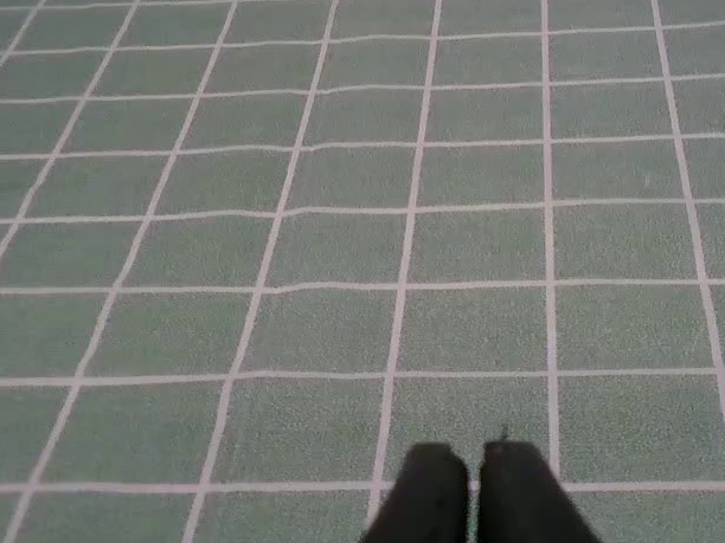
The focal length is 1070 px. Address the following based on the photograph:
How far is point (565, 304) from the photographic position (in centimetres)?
32.5

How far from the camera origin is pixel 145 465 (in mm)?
301

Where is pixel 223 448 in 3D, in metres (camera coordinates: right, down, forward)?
(-0.038, 0.049, 0.301)

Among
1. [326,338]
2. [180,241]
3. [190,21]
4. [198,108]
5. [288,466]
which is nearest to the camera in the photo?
[288,466]

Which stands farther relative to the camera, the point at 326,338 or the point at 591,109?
the point at 591,109

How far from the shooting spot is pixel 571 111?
39.8cm

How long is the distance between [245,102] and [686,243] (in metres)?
0.184

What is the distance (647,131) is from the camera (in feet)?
1.257

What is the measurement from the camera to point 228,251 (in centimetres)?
36.2

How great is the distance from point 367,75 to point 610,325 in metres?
0.167

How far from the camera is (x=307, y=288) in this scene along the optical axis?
345mm

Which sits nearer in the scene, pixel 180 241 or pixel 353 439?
pixel 353 439

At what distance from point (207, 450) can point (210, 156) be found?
138mm

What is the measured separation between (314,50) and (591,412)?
22.3 cm

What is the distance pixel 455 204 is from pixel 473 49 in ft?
0.329

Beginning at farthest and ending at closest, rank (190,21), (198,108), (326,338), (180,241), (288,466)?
(190,21) > (198,108) > (180,241) > (326,338) > (288,466)

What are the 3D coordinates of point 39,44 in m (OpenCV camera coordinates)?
(-0.140, -0.099, 0.479)

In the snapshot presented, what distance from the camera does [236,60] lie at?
452 millimetres

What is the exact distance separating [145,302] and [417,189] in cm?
10.0

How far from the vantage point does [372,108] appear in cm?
41.5

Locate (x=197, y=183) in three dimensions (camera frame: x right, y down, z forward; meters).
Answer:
(-0.059, -0.032, 0.392)

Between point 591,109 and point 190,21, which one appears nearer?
point 591,109

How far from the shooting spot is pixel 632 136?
0.383 metres
